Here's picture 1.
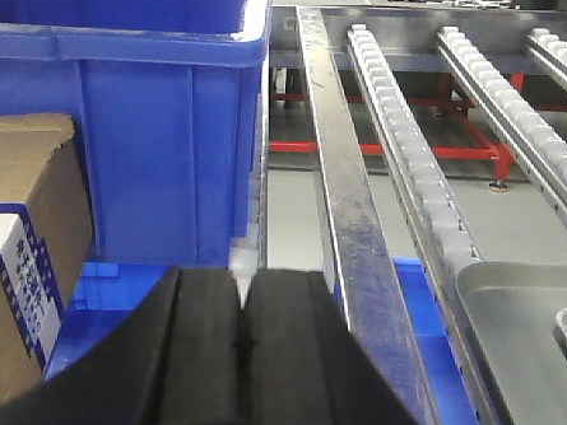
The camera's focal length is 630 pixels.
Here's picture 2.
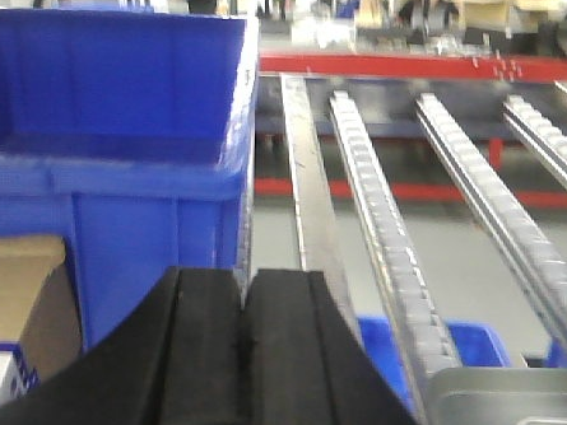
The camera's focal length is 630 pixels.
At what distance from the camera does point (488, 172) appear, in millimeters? Depth: 834 millimetres.
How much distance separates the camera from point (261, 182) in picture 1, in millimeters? Somewhere near 532 millimetres.
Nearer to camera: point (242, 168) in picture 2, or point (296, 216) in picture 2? Point (242, 168) in picture 2 is nearer the lens.
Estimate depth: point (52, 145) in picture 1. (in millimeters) About 354 millimetres from the camera.
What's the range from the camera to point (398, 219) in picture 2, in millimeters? Roughly 733 millimetres from the viewpoint.
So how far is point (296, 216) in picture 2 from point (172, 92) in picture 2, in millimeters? 279 millimetres or so.
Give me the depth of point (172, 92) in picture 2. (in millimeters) Estimated at 809 millimetres.
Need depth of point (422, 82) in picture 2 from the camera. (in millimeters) Depth: 1043 millimetres.
